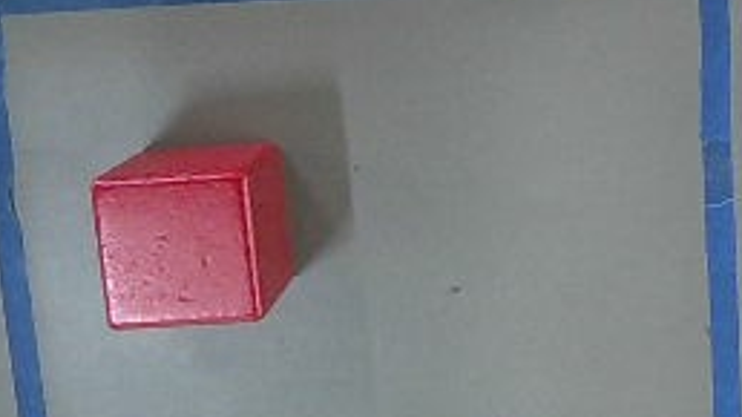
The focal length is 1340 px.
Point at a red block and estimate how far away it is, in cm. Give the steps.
Position in the image: (194, 231)
Opposite edges: (98, 243), (288, 230)
Size in the image = sqrt((288 - 98)^2 + (243 - 230)^2) = 190 px
Actual size ≈ 6.0 cm
Depth = focal length * actual size / size in the image = 1340 * 6.0 / 190 = 42.3 cm
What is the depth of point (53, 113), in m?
0.45
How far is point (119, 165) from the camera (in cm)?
43.0
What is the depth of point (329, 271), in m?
0.46
